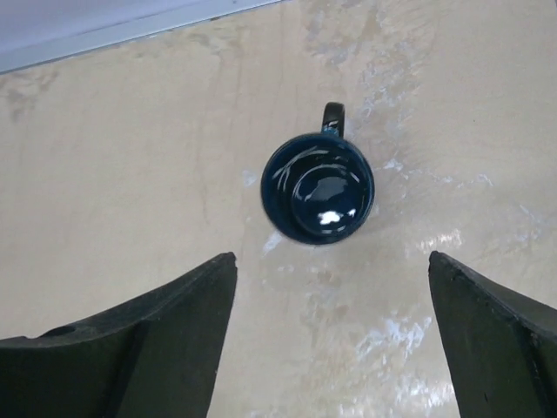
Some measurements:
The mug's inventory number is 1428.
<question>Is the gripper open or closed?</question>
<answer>The gripper is open.</answer>
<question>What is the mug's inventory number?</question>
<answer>The mug's inventory number is 1428.</answer>
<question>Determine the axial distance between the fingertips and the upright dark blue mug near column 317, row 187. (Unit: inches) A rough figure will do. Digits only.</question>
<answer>8</answer>
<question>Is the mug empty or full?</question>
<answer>The mug looks empty.</answer>
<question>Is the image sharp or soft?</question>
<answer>The image is somewhat soft and slightly blurry.</answer>
